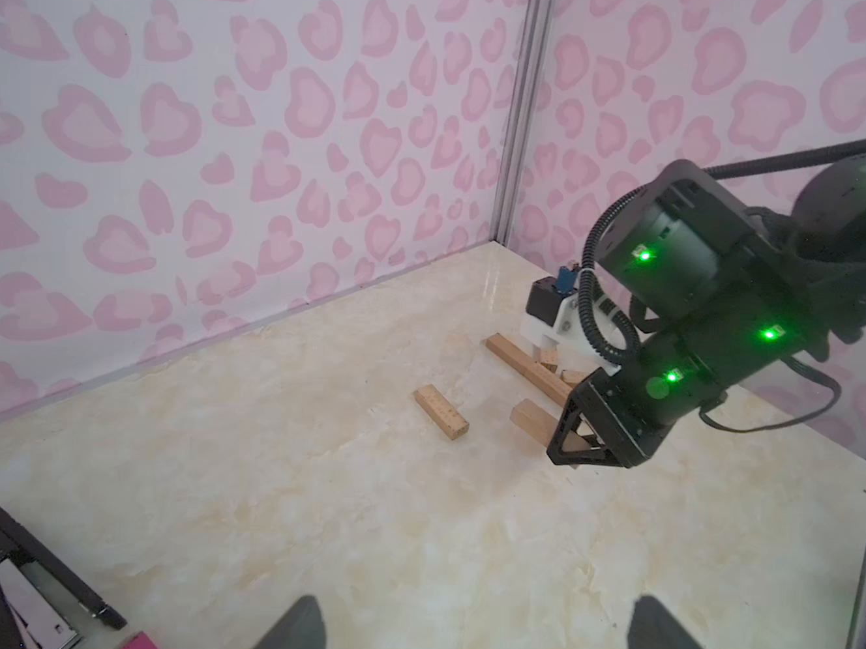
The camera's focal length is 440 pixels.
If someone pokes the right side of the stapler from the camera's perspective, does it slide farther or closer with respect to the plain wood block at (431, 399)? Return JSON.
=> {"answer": "farther"}
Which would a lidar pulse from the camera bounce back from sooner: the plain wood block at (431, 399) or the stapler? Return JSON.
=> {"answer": "the stapler"}
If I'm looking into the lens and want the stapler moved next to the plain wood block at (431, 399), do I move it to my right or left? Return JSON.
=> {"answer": "left"}
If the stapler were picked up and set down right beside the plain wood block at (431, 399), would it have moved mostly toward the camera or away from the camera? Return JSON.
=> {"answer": "away from the camera"}
